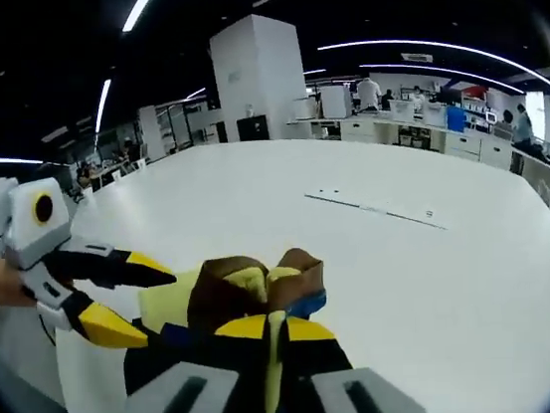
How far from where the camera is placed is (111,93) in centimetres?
355.3

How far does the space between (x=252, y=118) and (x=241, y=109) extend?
0.442 m

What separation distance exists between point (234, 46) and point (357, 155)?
2.907 m

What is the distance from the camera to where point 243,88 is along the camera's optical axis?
103.77 inches

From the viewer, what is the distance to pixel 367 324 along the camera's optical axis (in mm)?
163

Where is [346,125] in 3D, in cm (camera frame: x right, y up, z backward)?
(76.6, 87.1, -204.6)

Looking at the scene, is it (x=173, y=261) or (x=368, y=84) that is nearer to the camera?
(x=173, y=261)

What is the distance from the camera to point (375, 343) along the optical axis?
0.467 feet

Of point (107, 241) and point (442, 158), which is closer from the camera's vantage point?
point (107, 241)

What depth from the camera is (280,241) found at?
31.1cm

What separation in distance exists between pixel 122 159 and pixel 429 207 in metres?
5.465

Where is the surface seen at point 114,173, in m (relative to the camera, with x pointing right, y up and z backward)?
(-1.136, 0.255, -1.165)

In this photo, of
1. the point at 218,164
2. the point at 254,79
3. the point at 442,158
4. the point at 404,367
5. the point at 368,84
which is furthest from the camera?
the point at 368,84

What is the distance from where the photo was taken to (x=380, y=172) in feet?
1.677

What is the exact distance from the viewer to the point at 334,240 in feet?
0.958

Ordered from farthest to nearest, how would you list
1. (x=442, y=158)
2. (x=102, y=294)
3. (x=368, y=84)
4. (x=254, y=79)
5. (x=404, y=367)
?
(x=368, y=84), (x=254, y=79), (x=442, y=158), (x=102, y=294), (x=404, y=367)

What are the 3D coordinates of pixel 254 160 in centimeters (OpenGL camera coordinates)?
(-8.1, 18.0, -81.0)

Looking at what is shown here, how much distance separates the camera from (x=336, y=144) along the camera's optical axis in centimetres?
89.2

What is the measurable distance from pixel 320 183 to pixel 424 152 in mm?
532

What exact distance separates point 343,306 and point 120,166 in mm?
5268

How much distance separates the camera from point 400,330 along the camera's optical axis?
14.6 centimetres

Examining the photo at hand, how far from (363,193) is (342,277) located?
240 millimetres

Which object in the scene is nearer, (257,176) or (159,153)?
(257,176)
